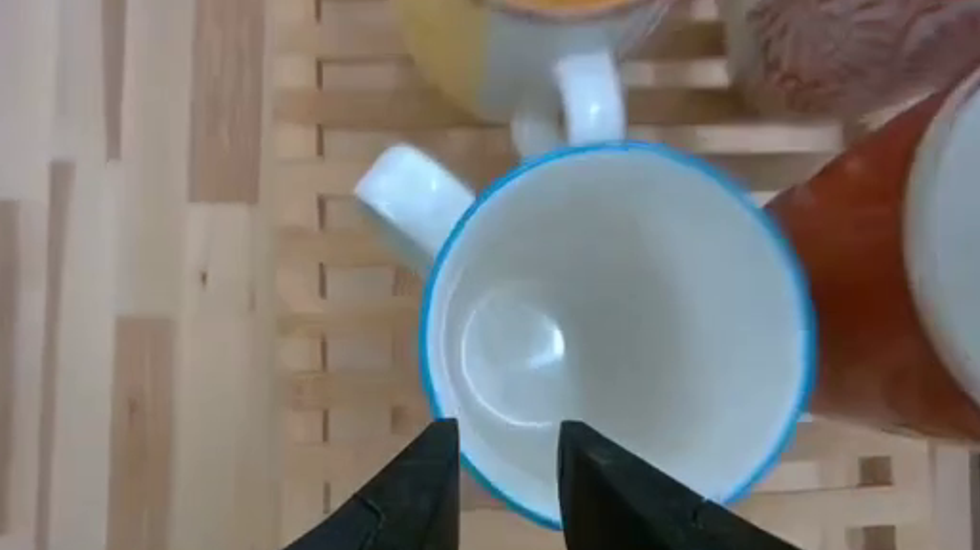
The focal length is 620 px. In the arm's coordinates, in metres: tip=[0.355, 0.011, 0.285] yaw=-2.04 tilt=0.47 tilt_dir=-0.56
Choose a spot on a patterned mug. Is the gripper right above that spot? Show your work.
Patterned mug: at (837, 54)
Going straight down, the gripper lands at: (449, 419)
Offset right in the picture ≈ 0.108 m
Offset up in the picture ≈ 0.113 m
Picture right, in the arm's axes = (cos(yaw), sin(yaw)) = (cos(-2.04), sin(-2.04)) = (-0.452, -0.892)
Picture up, in the arm's axes = (-sin(yaw), cos(yaw)) = (0.892, -0.452)
Move = offset right · picture right + offset up · picture up = 0.108 · (-0.452, -0.892) + 0.113 · (0.892, -0.452) = (0.052, -0.147) m
Target = tip + move = (0.355, 0.011) + (0.052, -0.147) = (0.407, -0.136) m
Length of the move = √(0.052² + (-0.147)²) = 0.156 m
Lined up (within 0.02 m)? 0.156 ≥ 0.02, so no
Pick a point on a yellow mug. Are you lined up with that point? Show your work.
Yellow mug: at (518, 52)
Going straight down, the gripper lands at: (449, 419)
Offset right in the picture ≈ 0.008 m
Offset up in the picture ≈ 0.094 m
Picture right, in the arm's axes = (cos(yaw), sin(yaw)) = (cos(-2.04), sin(-2.04)) = (-0.452, -0.892)
Picture up, in the arm's axes = (-sin(yaw), cos(yaw)) = (0.892, -0.452)
Move = offset right · picture right + offset up · picture up = 0.008 · (-0.452, -0.892) + 0.094 · (0.892, -0.452) = (0.080, -0.050) m
Target = tip + move = (0.355, 0.011) + (0.080, -0.050) = (0.435, -0.039) m
Length of the move = √(0.080² + (-0.050)²) = 0.094 m
Lined up (within 0.02 m)? 0.094 ≥ 0.02, so no
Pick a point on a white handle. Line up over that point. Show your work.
White handle: at (417, 201)
Going straight down, the gripper lands at: (449, 419)
Offset right in the picture ≈ -0.018 m
Offset up in the picture ≈ 0.055 m
Picture right, in the arm's axes = (cos(yaw), sin(yaw)) = (cos(-2.04), sin(-2.04)) = (-0.452, -0.892)
Picture up, in the arm's axes = (-sin(yaw), cos(yaw)) = (0.892, -0.452)
Move = offset right · picture right + offset up · picture up = -0.018 · (-0.452, -0.892) + 0.055 · (0.892, -0.452) = (0.057, -0.009) m
Target = tip + move = (0.355, 0.011) + (0.057, -0.009) = (0.412, 0.002) m
Length of the move = √(0.057² + (-0.009)²) = 0.058 m
Lined up to begin with (within 0.02 m)? 0.058 ≥ 0.02, so no
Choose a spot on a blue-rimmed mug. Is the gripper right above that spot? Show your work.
Blue-rimmed mug: at (629, 258)
Going straight down, the gripper lands at: (449, 419)
Offset right in the picture ≈ 0.039 m
Offset up in the picture ≈ 0.045 m
Picture right, in the arm's axes = (cos(yaw), sin(yaw)) = (cos(-2.04), sin(-2.04)) = (-0.452, -0.892)
Picture up, in the arm's axes = (-sin(yaw), cos(yaw)) = (0.892, -0.452)
Move = offset right · picture right + offset up · picture up = 0.039 · (-0.452, -0.892) + 0.045 · (0.892, -0.452) = (0.023, -0.055) m
Target = tip + move = (0.355, 0.011) + (0.023, -0.055) = (0.378, -0.044) m
Length of the move = √(0.023² + (-0.055)²) = 0.060 m
Lined up (within 0.02 m)? 0.060 ≥ 0.02, so no
